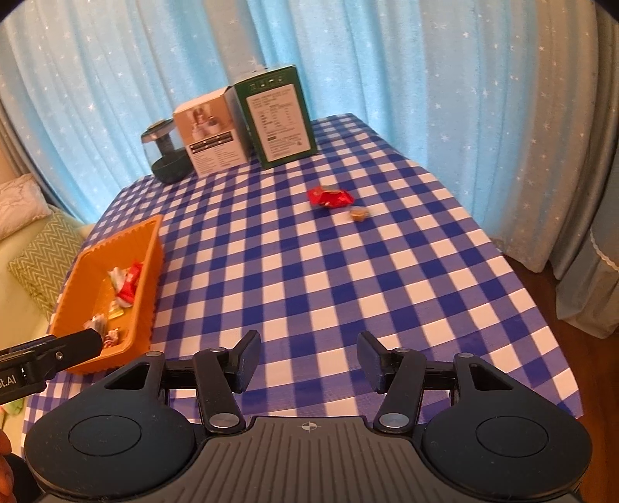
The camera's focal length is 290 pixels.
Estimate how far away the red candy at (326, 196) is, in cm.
44.8
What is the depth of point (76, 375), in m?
0.323
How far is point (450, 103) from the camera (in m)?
0.702
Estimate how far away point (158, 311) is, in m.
0.384
